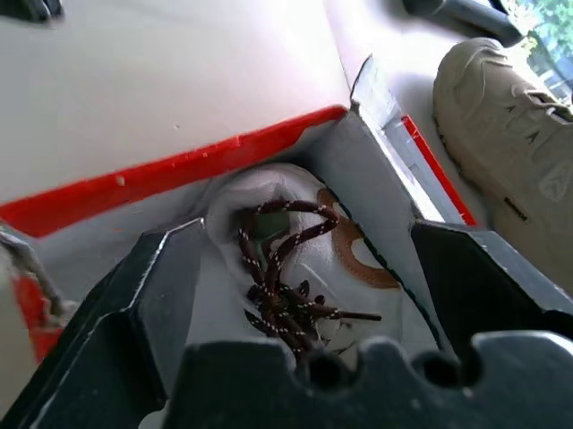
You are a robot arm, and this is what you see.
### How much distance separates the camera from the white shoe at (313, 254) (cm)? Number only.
15.9

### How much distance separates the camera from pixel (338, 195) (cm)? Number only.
17.8

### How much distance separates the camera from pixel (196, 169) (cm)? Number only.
12.9

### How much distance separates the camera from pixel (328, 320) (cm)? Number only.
15.3

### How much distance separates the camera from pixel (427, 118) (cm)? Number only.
31.0

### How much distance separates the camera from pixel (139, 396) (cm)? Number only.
6.3

